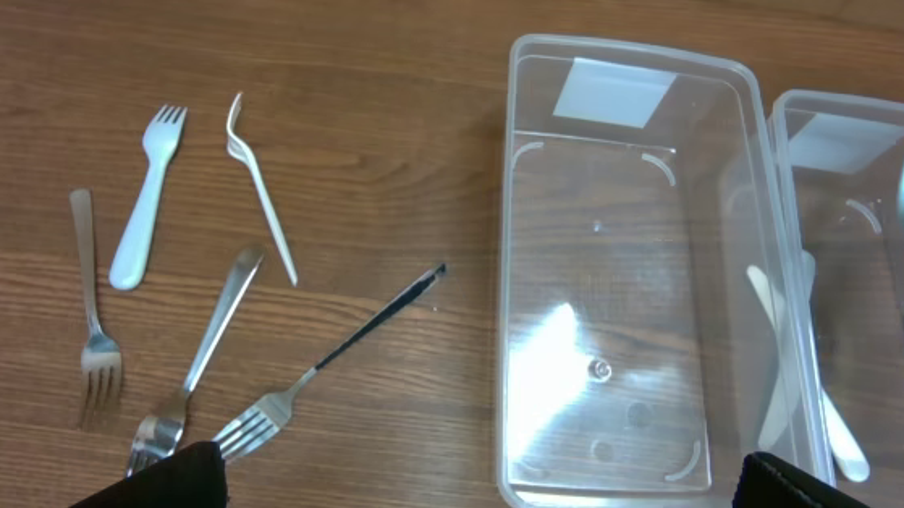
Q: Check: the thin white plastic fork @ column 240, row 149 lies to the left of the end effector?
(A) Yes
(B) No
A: A
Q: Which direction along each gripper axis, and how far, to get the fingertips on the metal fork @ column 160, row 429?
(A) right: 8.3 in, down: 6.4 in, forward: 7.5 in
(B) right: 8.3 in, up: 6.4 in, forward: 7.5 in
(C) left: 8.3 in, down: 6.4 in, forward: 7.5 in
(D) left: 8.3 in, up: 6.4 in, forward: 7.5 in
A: C
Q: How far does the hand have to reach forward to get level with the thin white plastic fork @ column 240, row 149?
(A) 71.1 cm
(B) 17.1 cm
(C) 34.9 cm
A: C
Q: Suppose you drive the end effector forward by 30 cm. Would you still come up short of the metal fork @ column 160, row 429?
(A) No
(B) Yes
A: A
